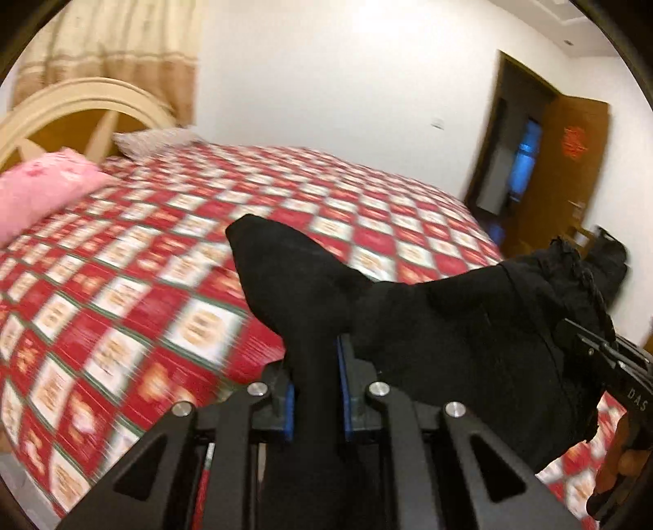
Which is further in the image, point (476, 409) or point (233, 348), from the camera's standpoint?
point (233, 348)

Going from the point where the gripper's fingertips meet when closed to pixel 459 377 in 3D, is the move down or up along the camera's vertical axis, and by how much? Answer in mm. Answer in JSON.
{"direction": "down", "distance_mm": 31}

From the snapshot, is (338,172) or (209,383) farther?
(338,172)

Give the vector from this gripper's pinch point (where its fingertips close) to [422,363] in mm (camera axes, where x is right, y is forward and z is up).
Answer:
(65, 11, -19)

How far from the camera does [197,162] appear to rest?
2.696ft

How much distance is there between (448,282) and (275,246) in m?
0.132

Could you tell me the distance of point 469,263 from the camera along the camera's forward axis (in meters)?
0.498

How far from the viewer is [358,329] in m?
0.146

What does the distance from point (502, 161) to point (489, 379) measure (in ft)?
12.357

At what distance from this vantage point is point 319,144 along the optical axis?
1.776 meters

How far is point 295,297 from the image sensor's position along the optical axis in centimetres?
14.0

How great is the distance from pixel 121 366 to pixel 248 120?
2.061m

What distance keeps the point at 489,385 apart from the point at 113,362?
348mm

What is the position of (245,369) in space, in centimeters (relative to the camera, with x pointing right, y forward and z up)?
(-7.4, 23.1, -9.1)

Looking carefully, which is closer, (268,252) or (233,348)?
(268,252)

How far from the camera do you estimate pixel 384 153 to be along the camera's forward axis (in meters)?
1.771

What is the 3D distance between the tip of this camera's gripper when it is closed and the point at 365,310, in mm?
40

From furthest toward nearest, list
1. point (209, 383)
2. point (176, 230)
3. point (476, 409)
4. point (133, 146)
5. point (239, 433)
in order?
1. point (133, 146)
2. point (176, 230)
3. point (209, 383)
4. point (476, 409)
5. point (239, 433)

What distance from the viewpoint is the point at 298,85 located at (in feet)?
4.950

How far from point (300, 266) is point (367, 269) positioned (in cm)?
27.2

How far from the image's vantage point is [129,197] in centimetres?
51.2

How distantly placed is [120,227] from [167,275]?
0.778 ft

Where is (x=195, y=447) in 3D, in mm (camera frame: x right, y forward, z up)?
(-37, 56, -51)

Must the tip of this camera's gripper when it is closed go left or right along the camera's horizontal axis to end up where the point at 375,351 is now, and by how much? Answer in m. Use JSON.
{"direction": "right", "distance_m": 0.034}

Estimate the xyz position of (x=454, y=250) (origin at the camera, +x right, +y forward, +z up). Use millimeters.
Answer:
(324, 540, 68)

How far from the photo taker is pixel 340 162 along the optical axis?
113.5 cm

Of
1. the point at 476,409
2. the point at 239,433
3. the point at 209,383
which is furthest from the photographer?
the point at 209,383
